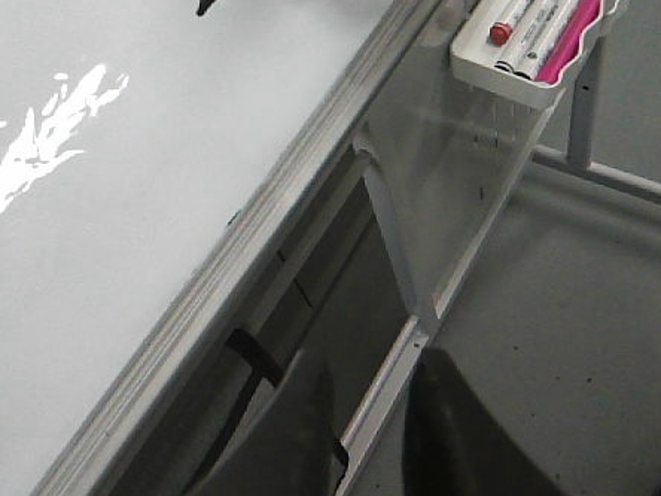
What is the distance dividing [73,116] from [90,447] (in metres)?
0.12

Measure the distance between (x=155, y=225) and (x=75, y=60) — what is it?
0.227 feet

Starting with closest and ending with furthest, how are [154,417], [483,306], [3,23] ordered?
[3,23] < [154,417] < [483,306]

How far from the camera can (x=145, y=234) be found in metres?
0.29

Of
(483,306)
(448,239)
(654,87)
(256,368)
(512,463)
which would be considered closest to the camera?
(512,463)

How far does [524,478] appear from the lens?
0.08 metres

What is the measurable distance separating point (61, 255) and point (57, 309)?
19mm

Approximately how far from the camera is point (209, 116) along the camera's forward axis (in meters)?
0.31

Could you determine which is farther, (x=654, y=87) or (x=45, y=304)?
(x=654, y=87)

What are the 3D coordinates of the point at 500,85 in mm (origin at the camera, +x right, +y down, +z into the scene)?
(121, -115, 508)

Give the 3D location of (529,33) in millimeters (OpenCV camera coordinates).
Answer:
(146, -157, 523)

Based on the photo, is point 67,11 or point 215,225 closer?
point 67,11

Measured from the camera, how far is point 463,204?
69.5cm

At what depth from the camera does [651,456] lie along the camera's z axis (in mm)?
1015

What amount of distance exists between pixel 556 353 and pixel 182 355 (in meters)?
0.92

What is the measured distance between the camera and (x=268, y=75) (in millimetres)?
322

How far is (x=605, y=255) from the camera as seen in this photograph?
1.17 meters

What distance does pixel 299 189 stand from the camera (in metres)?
0.32

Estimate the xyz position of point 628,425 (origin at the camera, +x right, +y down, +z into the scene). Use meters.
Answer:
(0.421, 0.249, 1.041)

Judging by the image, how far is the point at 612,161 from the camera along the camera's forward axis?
1.25 m

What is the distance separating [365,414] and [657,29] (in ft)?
3.55

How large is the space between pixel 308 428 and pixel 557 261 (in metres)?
1.16

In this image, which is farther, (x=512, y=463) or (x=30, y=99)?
(x=30, y=99)
